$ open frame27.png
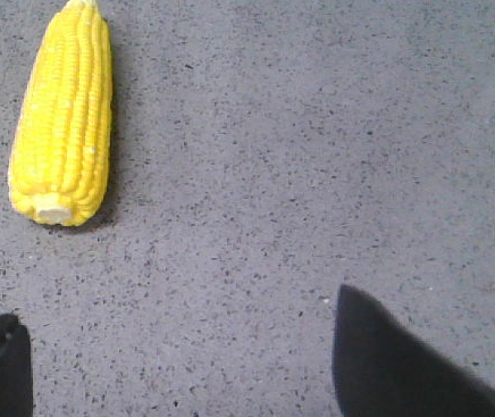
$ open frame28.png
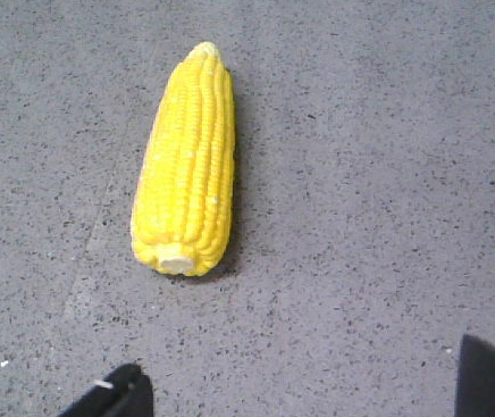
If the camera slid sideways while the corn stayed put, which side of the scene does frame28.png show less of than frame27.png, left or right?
right
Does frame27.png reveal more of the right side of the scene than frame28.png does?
yes
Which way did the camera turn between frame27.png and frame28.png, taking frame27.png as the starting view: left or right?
left
